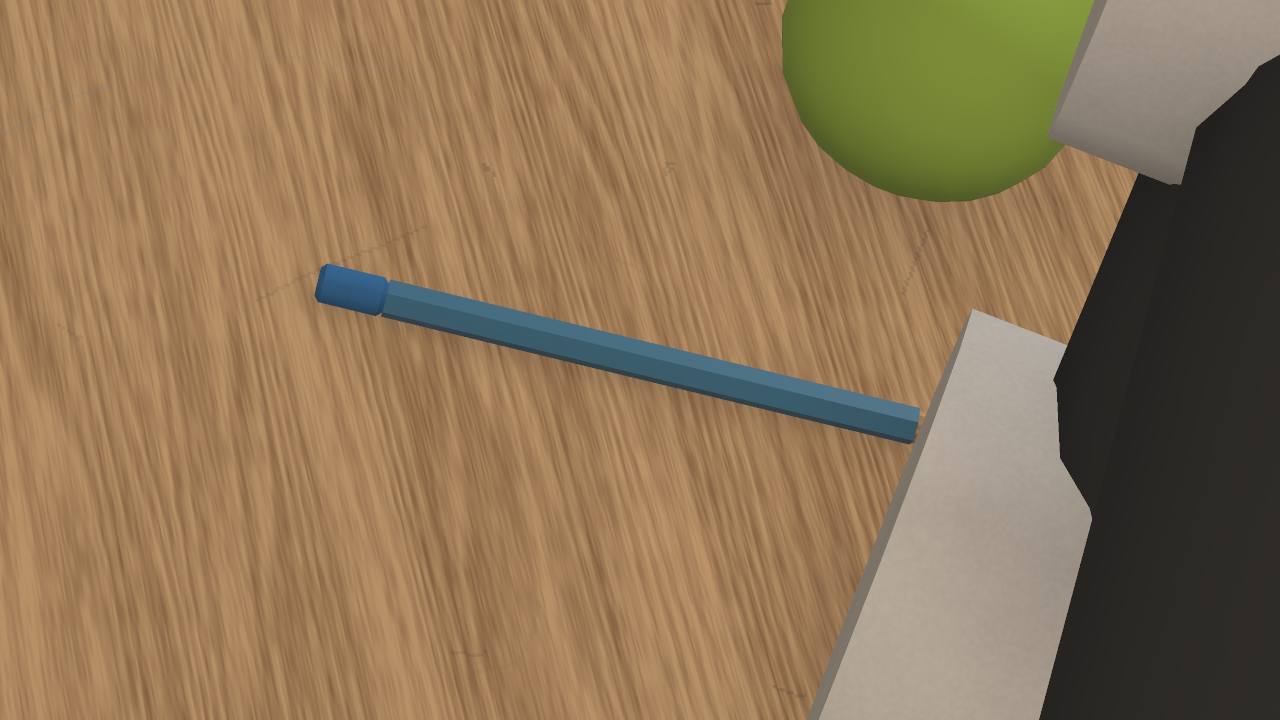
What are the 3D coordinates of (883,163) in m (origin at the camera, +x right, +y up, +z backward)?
(0.049, 0.039, -0.914)

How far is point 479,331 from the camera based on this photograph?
2.900ft

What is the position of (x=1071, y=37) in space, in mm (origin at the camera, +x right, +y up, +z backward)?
(86, 64, -909)

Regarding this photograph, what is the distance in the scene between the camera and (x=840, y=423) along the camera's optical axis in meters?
0.890

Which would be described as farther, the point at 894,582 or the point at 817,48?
the point at 817,48

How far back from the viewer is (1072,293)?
0.934 meters

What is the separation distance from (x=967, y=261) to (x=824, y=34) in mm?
59

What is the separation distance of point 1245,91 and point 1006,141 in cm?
37.8

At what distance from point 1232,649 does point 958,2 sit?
16.80 inches

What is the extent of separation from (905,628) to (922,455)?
0.022 m

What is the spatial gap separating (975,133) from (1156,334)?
1.258ft

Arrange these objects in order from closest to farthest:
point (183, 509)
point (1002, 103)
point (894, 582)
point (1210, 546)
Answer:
point (1210, 546)
point (894, 582)
point (183, 509)
point (1002, 103)

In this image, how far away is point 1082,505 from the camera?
578mm

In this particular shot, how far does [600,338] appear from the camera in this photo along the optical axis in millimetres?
886

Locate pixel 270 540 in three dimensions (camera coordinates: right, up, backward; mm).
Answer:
(-68, -33, -843)

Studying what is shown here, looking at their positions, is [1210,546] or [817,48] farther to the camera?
[817,48]

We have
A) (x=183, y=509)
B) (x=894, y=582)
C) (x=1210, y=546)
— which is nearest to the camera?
(x=1210, y=546)

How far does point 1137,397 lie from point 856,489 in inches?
14.36

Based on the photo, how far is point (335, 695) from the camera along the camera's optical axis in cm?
82.3

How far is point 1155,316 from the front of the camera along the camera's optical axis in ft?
1.728

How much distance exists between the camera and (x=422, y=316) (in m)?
0.883

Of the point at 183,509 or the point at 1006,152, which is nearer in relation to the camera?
the point at 183,509

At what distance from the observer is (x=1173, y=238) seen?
53.2cm
